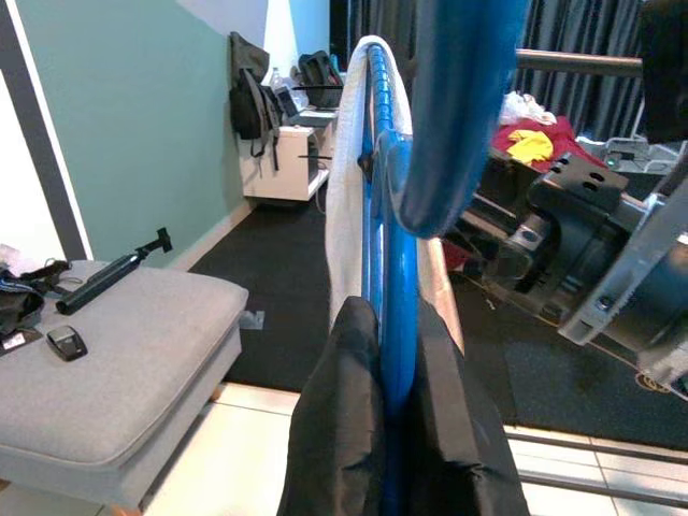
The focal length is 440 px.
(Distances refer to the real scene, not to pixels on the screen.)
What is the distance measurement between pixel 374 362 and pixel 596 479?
1257mm

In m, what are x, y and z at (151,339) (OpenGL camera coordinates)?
(-0.395, -0.162, -0.870)

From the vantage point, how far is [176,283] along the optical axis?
105.7cm

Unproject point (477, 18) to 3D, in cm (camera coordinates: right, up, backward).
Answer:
(2.4, 4.4, -7.8)

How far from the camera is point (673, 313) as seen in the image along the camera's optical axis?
0.505 feet

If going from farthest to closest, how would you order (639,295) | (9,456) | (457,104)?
(9,456), (639,295), (457,104)

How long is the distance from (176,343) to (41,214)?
545 mm

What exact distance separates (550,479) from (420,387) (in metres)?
1.18

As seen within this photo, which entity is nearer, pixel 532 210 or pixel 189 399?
pixel 532 210

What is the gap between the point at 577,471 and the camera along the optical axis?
106.9cm

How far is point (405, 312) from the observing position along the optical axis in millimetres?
69

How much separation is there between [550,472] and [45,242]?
1393 millimetres

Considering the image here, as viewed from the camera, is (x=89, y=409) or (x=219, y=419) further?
(x=219, y=419)

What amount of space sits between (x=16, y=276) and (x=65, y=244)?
220mm

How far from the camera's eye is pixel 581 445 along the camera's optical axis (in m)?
1.09

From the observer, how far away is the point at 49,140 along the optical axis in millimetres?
1074

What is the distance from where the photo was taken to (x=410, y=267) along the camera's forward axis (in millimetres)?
72

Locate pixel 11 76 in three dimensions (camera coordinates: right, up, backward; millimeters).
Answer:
(-753, 409, -968)

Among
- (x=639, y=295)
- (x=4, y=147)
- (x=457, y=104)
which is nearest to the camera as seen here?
(x=457, y=104)

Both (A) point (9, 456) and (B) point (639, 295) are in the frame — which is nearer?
(B) point (639, 295)

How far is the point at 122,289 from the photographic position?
3.329 ft

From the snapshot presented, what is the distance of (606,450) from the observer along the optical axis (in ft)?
3.50

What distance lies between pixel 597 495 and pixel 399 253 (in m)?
1.21
